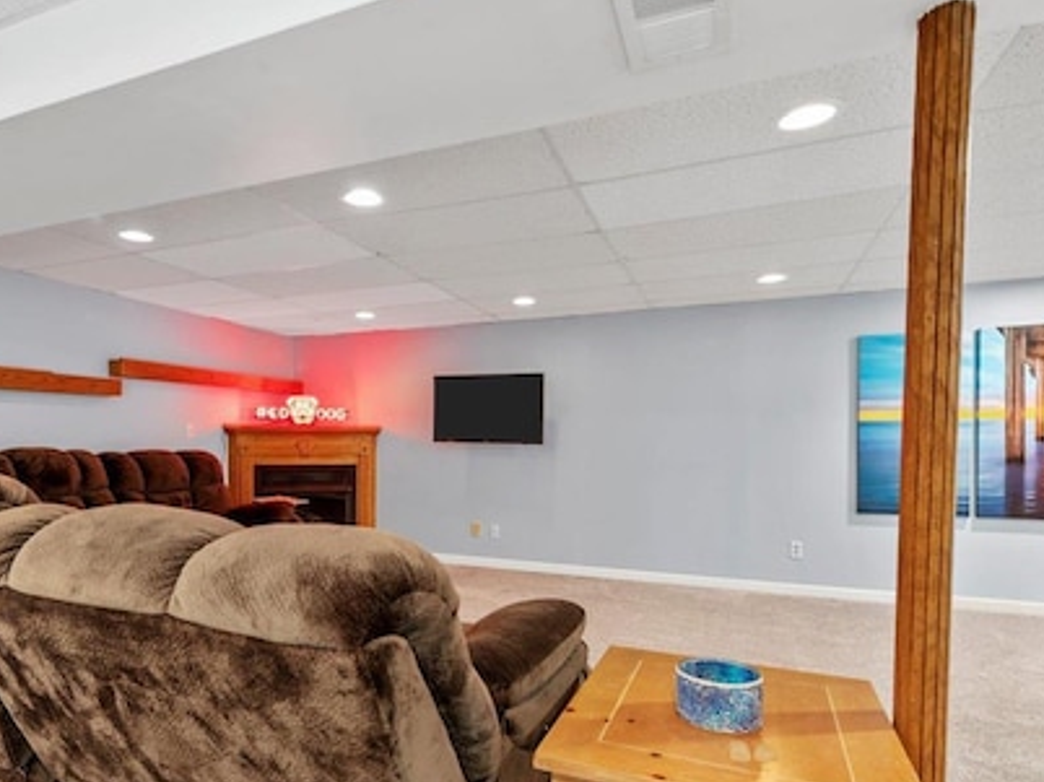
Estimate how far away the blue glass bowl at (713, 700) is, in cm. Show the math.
Edge pixels: (675, 696), (763, 696)
Actual span ≈ 16.3 cm
Span in pixels = 763 - 675 = 88 px
Focal length ≈ 620 px
Distance = focal length * actual span / span in pixels = 620 * 16.3 / 88 = 114.8 cm
